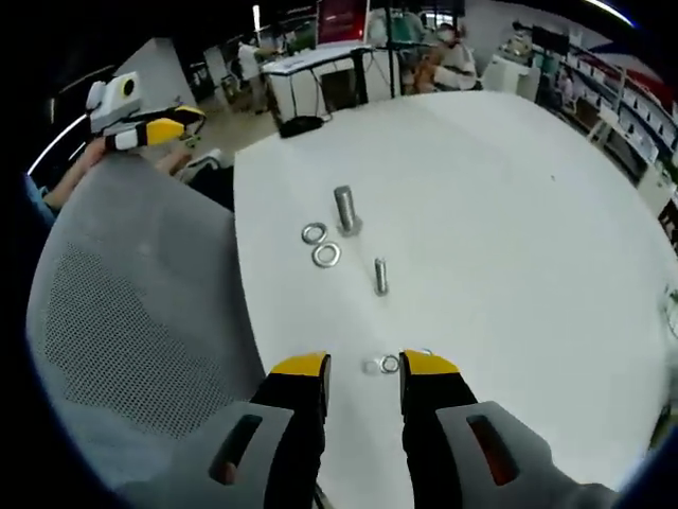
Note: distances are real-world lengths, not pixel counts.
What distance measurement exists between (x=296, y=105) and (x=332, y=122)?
189.6cm

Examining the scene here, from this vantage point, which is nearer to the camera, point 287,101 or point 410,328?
point 410,328

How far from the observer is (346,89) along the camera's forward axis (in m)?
1.905

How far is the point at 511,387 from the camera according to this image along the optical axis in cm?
16.1

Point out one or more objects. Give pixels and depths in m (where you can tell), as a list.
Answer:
- thick stud (345, 209): 0.254 m
- large washers (326, 256): 0.276 m
- grey mesh chair (127, 308)
- thin stud (380, 276): 0.208 m

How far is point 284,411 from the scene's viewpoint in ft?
0.198

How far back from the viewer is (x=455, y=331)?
207 millimetres

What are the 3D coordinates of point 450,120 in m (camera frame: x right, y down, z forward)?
(0.244, -0.340, 0.454)

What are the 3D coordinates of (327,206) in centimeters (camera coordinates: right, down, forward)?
(-3.8, -7.2, 32.4)

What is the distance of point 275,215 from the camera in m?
0.330

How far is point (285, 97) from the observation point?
5.791ft

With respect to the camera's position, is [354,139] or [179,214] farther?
[354,139]

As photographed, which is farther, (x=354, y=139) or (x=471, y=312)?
(x=354, y=139)

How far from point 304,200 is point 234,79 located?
4.517 meters

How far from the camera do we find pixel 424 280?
9.56 inches

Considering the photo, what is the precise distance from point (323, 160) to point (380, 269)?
28.7 cm

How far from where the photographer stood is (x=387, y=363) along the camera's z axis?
0.200 m

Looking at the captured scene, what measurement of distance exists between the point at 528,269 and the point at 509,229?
0.219ft
